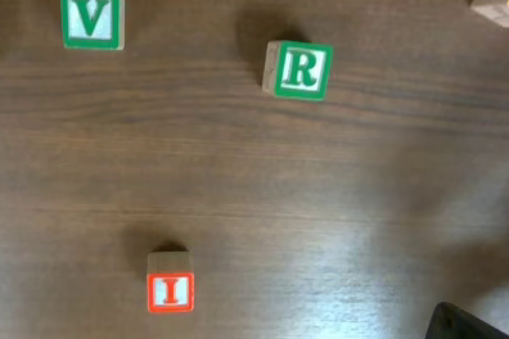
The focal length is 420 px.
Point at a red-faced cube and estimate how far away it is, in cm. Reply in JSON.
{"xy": [170, 280], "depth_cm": 27.3}
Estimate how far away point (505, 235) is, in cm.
31.6
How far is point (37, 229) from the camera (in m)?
0.29
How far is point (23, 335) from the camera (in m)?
0.32
